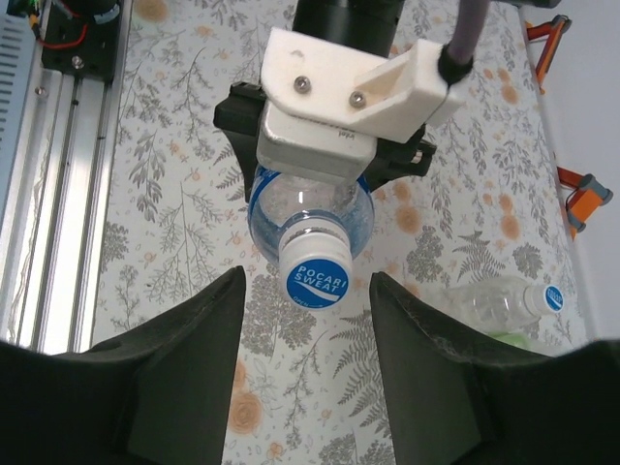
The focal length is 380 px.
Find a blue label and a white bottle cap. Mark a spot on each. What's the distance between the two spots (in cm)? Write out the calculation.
Blue label: at (317, 283), depth ≈ 15.7 cm
White bottle cap: at (315, 251), depth ≈ 15.2 cm
Offset across the image ≈ 1.3 cm
Depth offset = 15.7 - 15.2 = 0.5 cm
Total distance = √(offset across the image² + depth offset²) = √(1.3² + 0.5²) = 1.4 cm
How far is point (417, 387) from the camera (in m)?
0.086
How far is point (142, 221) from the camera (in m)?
0.413
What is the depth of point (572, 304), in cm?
61.3
